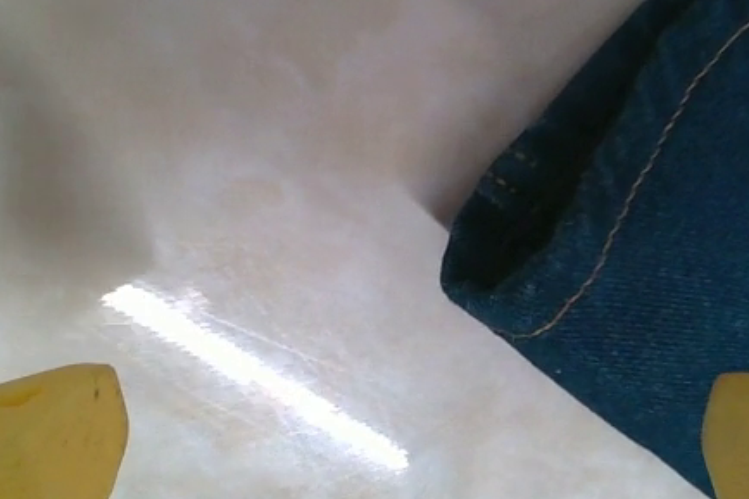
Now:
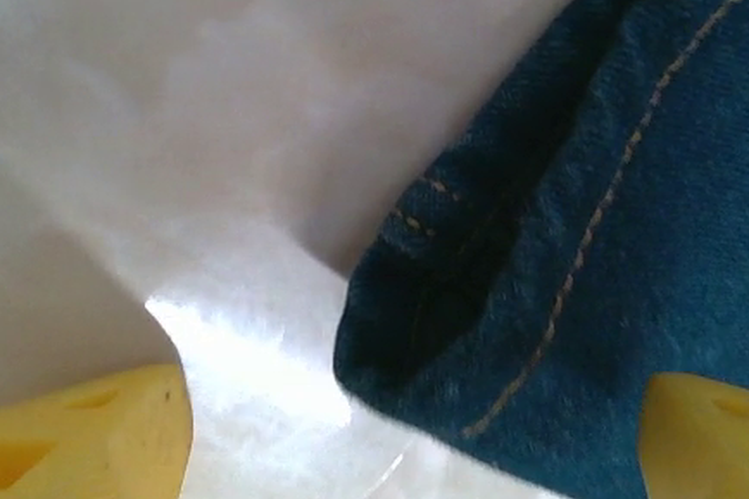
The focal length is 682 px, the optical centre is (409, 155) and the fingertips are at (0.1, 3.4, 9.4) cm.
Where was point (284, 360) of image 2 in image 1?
[397, 290]
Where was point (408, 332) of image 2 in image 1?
[494, 267]
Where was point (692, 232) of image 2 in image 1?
[721, 212]
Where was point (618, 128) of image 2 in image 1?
[656, 116]
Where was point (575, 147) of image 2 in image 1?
[623, 123]
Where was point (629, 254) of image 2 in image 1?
[665, 216]
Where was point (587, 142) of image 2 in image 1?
[632, 120]
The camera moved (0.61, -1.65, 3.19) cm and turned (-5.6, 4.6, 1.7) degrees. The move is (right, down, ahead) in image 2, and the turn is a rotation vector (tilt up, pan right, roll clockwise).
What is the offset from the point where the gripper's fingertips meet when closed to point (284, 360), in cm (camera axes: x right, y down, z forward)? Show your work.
Match in image 1: (397, 290)
Lens distortion: small
With the camera's turn undone = (397, 290) rotated by (5.6, -4.6, -1.7) degrees = (346, 223)
Shift in y = 223 − 360 = -137 px
Pixels from centre = 223 − 155 = 68 px
Depth = (focal length × move down − pixels from centre × move ahead) ÷ shift = (682 × (-1.65) − 68 × 3.19) ÷ (-137) = (-1125.3 − 216.92) ÷ (-137) = -1342.22 ÷ (-137) = 9.8 cm
Right of the camera = (x − centre x) × depth ÷ focal length = (284 − 409) × 9.8 ÷ 682 = -1.8 cm
Down from the camera = (y − centre y) × depth ÷ focal length = (360 − 155) × 9.8 ÷ 682 = 2.9 cm
From the fingertips = (right, down, depth) − fingertips = (-1.8, 2.9, 9.8) − (0.1, 3.4, 9.4) = (-1.9, -0.5, 0.4) cm
If I closed now, would that point be between the fingertips? maybe
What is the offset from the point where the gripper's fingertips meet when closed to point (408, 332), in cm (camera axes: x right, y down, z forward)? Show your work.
Match in image 1: (494, 267)
Lens distortion: small
With the camera's turn undone = (494, 267) rotated by (5.6, -4.6, -1.7) degrees = (440, 197)
Shift in y = 197 − 332 = -135 px
Pixels from centre = 197 − 155 = 42 px
Depth = (focal length × move down − pixels from centre × move ahead) ÷ shift = (682 × (-1.65) − 42 × 3.19) ÷ (-135) = (-1125.3 − 133.98) ÷ (-135) = -1259.28 ÷ (-135) = 9.3 cm
Right of the camera = (x − centre x) × depth ÷ focal length = (408 − 409) × 9.3 ÷ 682 = 0.0 cm
Down from the camera = (y − centre y) × depth ÷ focal length = (332 − 155) × 9.3 ÷ 682 = 2.4 cm
From the fingertips = (right, down, depth) − fingertips = (0.0, 2.4, 9.3) − (0.1, 3.4, 9.4) = (-0.1, -1.0, -0.1) cm
If I closed now, would that point be between the fingertips? yes
